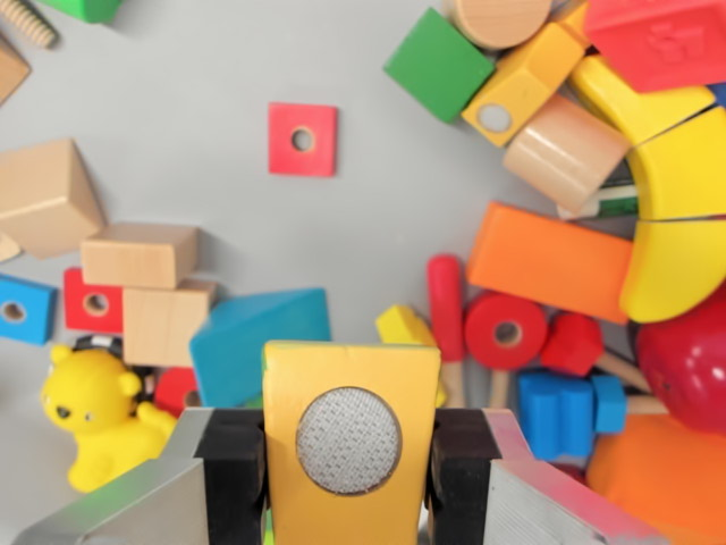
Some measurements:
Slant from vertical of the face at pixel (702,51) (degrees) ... 24 deg
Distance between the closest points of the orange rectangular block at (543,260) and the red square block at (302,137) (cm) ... 8.3 centimeters
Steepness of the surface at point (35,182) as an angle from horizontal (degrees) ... 47 deg
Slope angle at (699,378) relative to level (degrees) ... 36 deg
